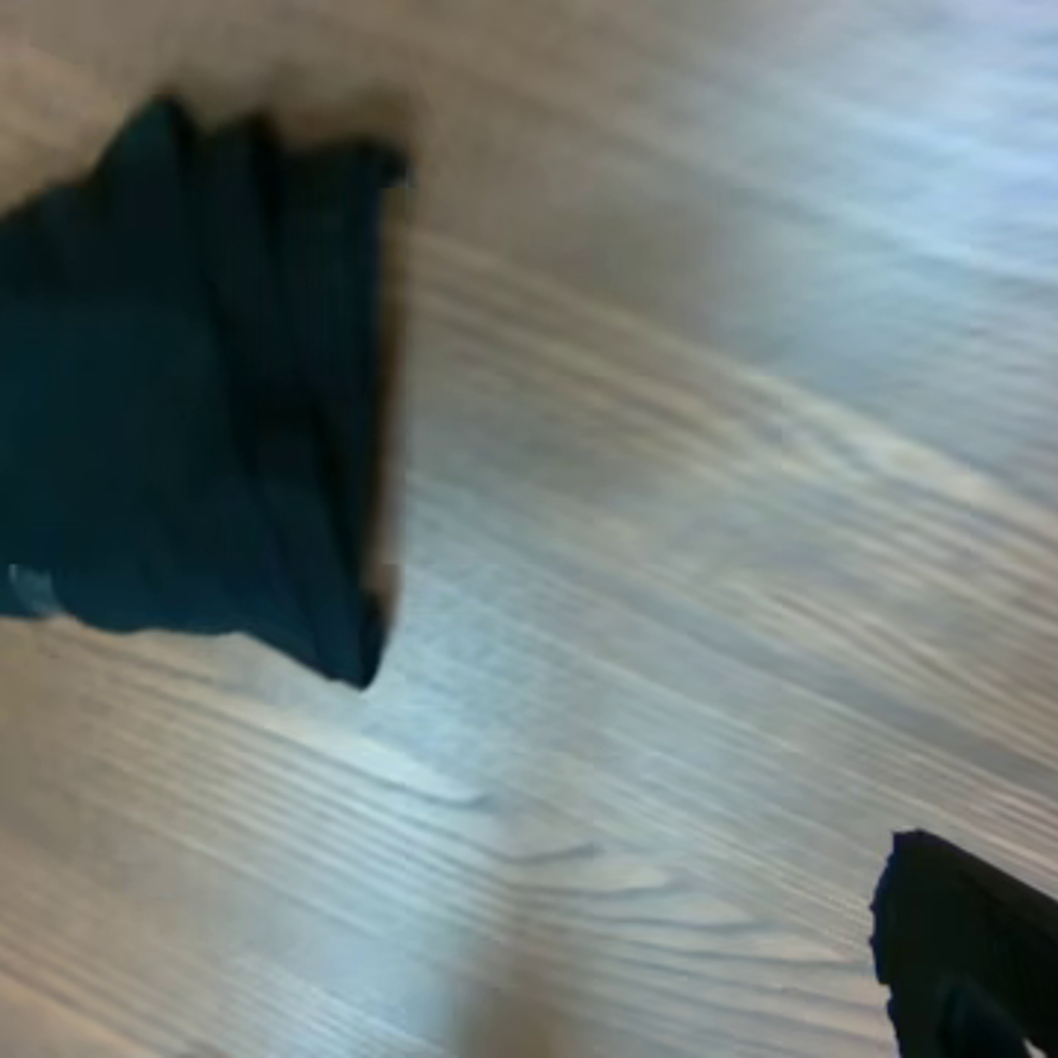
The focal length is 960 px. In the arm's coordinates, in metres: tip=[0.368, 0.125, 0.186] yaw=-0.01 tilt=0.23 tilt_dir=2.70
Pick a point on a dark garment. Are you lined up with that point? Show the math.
Dark garment: pixel (57, 401)
Where the gripper would land: (552, 423)
Gap right in the picture ~ -0.129 m
Gap up in the picture ~ 0.007 m
Picture right, in the arm's axes = (cos(yaw), sin(yaw)) = (cos(-0.01), sin(-0.01)) = (1.000, -0.010)
Picture up, in the arm's axes = (-sin(yaw), cos(yaw)) = (0.010, 1.000)
Move = gap right * picture right + gap up * picture up = -0.129 * (1.000, -0.010) + 0.007 * (0.010, 1.000) = (-0.129, 0.008) m
Goal = tip + move = (0.368, 0.125) + (-0.129, 0.008) = (0.239, 0.133) m
Length of the move = sqrt((-0.129)**2 + 0.008**2) = 0.129 m
Lined up (within 0.02 m)? 0.129 >= 0.02, so no
